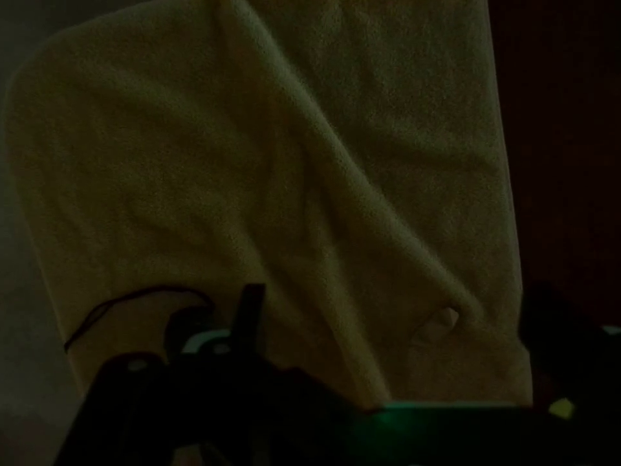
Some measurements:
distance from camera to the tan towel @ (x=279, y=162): 562 millimeters
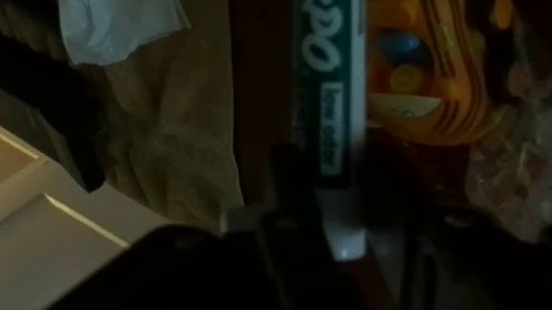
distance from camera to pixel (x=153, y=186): 769 millimeters
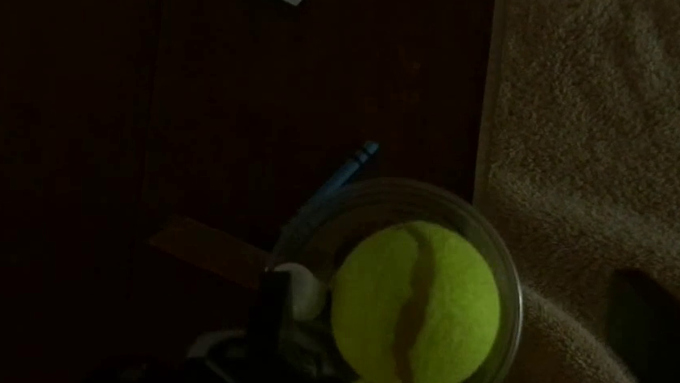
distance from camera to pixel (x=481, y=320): 178 millimeters
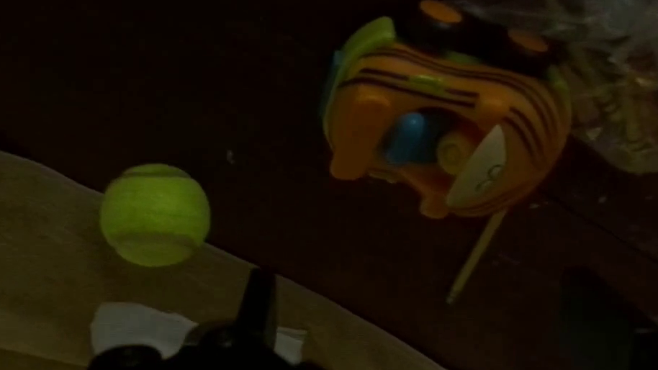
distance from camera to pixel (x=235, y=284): 388 millimeters
